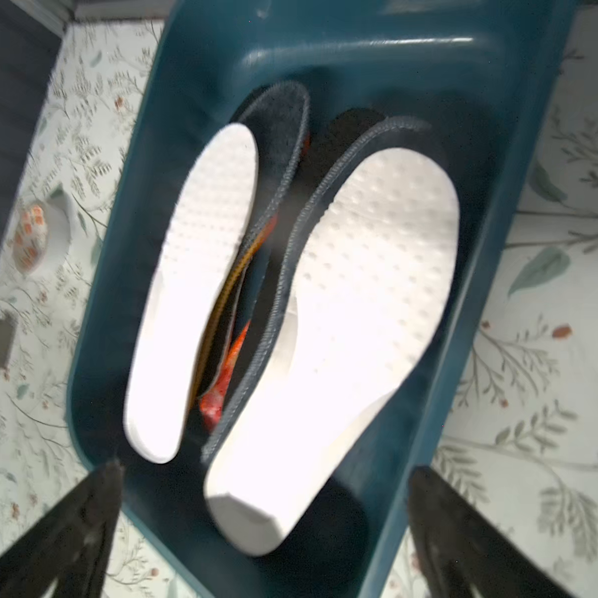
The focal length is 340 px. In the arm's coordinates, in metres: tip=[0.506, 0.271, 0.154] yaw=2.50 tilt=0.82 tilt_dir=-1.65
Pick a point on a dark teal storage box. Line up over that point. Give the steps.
Dark teal storage box: pixel (458, 63)
Spot straight below the gripper: (356, 431)
Error right in the image: about 0.066 m
Error up in the image: about 0.198 m
Image right, in the arm's axes = (cos(yaw), sin(yaw)) = (cos(2.50), sin(2.50)) = (-0.801, 0.598)
Image up, in the arm's axes = (-sin(yaw), cos(yaw)) = (-0.598, -0.801)
Move = error right * image right + error up * image up = 0.066 * (-0.801, 0.598) + 0.198 * (-0.598, -0.801) = (-0.171, -0.119) m
New position = tip + move = (0.506, 0.271) + (-0.171, -0.119) = (0.335, 0.152) m
Distance to move = sqrt((-0.171)^2 + (-0.119)^2) = 0.208 m
Already lined up (within 0.02 m)? 0.208 >= 0.02, so no
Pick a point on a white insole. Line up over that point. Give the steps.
White insole: pixel (213, 208)
Spot straight below the gripper: (356, 431)
Error right in the image: about -0.092 m
Error up in the image: about 0.133 m
Image right, in the arm's axes = (cos(yaw), sin(yaw)) = (cos(2.50), sin(2.50)) = (-0.801, 0.598)
Image up, in the arm's axes = (-sin(yaw), cos(yaw)) = (-0.598, -0.801)
Move = error right * image right + error up * image up = -0.092 * (-0.801, 0.598) + 0.133 * (-0.598, -0.801) = (-0.006, -0.162) m
New position = tip + move = (0.506, 0.271) + (-0.006, -0.162) = (0.500, 0.109) m
Distance to move = sqrt((-0.006)^2 + (-0.162)^2) = 0.162 m
Already lined up (within 0.02 m)? 0.162 >= 0.02, so no
